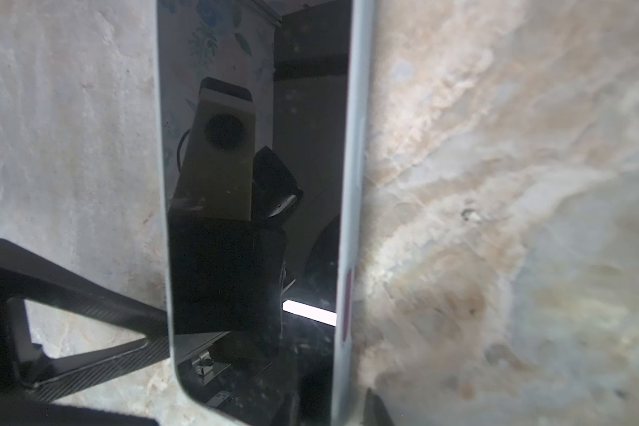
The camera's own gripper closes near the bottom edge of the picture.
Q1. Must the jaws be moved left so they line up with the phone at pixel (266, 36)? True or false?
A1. True

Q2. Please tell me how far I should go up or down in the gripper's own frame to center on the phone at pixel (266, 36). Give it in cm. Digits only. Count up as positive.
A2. 9.8

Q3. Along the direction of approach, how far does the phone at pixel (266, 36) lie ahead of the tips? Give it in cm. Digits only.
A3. 4.7

